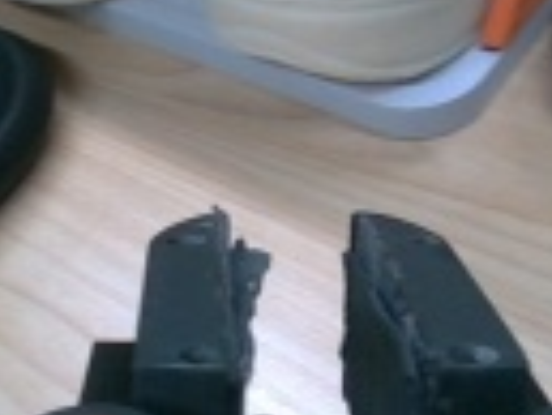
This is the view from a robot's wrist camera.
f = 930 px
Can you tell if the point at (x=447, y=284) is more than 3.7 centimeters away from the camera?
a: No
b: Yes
b
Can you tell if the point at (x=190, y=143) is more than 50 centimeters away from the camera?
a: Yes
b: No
b
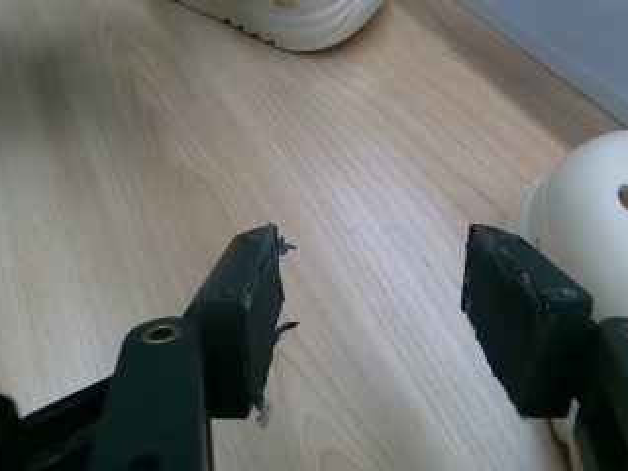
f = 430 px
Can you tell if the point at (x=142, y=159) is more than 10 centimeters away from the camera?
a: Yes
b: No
a
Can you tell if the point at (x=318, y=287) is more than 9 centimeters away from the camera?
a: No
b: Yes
b
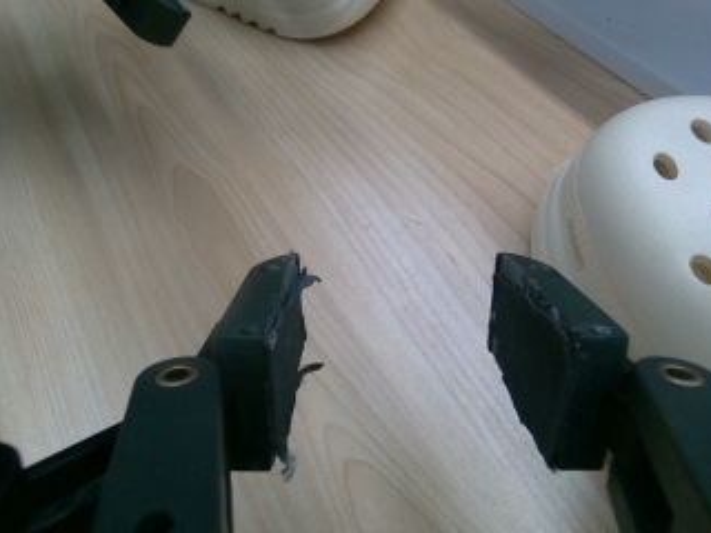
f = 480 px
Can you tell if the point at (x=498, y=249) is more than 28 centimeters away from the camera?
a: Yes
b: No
b
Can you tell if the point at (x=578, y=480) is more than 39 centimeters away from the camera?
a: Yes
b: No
b
